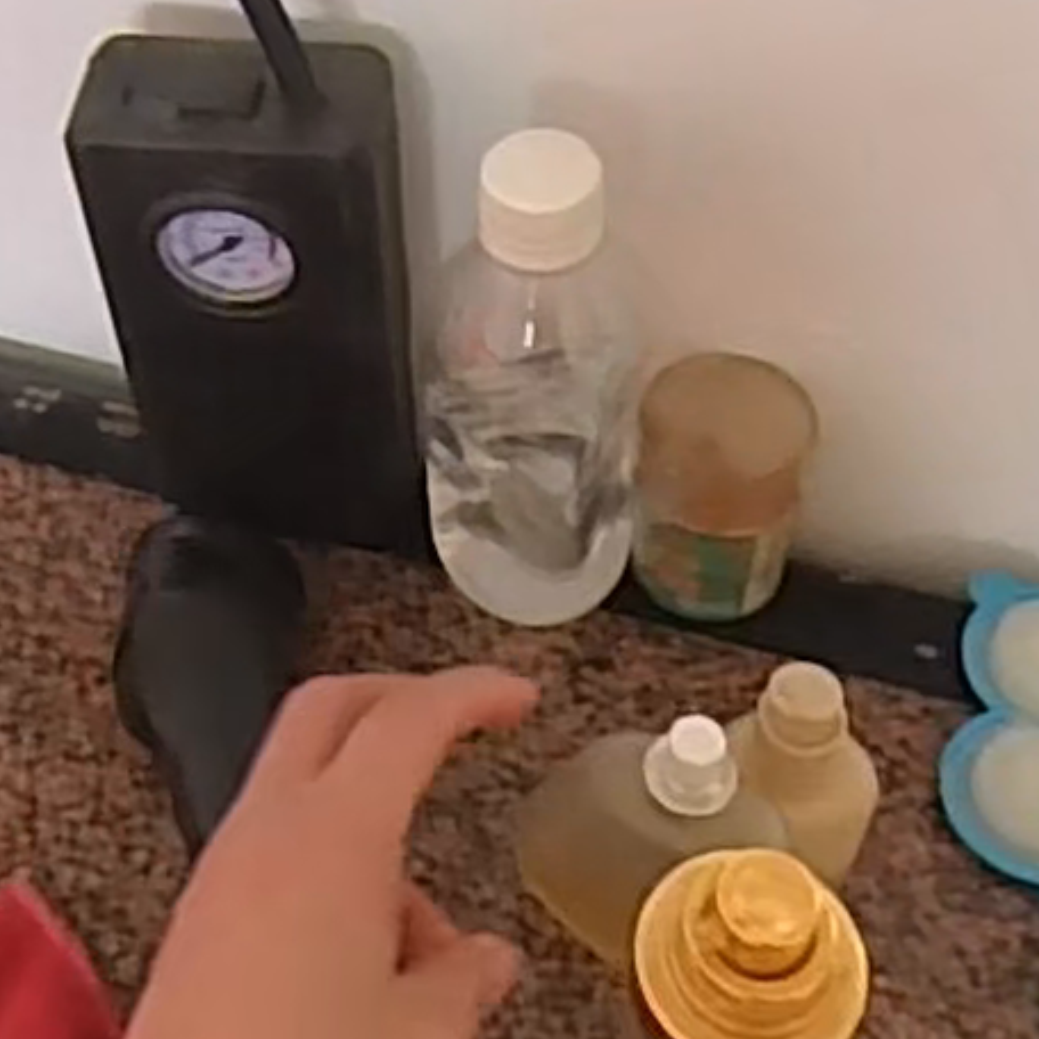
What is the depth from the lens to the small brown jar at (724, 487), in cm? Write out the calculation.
Edges: (733, 352), (712, 623)
Actual size across the view ≈ 8.4 cm
Apparent size = sqrt((733 - 712)^2 + (623 - 352)^2) = 272 px
Focal length ≈ 1630 px
Depth = focal length * actual size / apparent size = 1630 * 8.4 / 272 = 50.3 cm
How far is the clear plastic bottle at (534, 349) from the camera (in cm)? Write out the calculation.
Edges: (532, 129), (532, 627)
Actual size across the view ≈ 14.1 cm
Apparent size = 627 - 129 = 498 px
Depth = focal length * actual size / apparent size = 1630 * 14.1 / 498 = 46.2 cm
